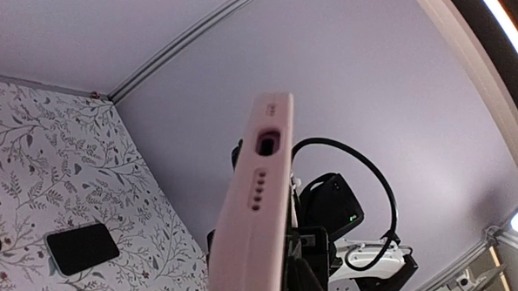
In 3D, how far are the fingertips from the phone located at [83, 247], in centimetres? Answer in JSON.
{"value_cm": 44.8}

